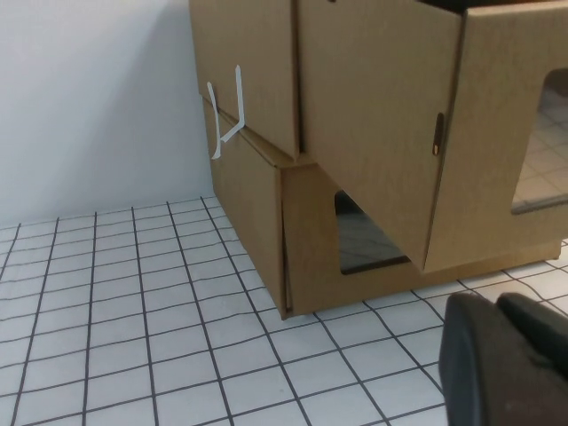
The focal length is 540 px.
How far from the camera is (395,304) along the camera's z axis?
1.569 ft

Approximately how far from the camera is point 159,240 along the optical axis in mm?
639

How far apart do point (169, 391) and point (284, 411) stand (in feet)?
0.28

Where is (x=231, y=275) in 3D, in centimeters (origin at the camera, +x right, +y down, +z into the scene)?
(-5.5, 5.8, 54.4)

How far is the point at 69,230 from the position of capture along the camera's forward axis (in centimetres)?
68.5

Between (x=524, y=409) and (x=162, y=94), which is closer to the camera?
(x=524, y=409)

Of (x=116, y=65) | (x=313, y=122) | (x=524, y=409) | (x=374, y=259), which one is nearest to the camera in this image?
(x=524, y=409)

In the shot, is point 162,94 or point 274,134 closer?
point 274,134

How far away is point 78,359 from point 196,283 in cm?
13.4

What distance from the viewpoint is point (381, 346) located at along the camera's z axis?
42.3cm

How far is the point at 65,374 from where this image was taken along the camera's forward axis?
1.378 ft

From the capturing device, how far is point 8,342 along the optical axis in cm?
46.8

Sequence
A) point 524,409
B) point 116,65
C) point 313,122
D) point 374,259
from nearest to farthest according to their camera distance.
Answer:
point 524,409, point 313,122, point 374,259, point 116,65

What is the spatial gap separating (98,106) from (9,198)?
162 mm

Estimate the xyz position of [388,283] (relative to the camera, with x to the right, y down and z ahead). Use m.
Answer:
(0.095, 0.061, 0.502)

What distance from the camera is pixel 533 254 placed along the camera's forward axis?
0.56 meters

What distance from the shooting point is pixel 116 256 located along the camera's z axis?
0.61 metres

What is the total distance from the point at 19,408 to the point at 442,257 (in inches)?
12.28

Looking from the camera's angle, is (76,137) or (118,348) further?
(76,137)

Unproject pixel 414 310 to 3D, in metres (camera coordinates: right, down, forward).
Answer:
(0.111, 0.080, 0.470)

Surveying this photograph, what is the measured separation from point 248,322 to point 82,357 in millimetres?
136

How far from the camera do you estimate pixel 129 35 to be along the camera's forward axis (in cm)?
63.3

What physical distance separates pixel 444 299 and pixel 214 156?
31.8cm
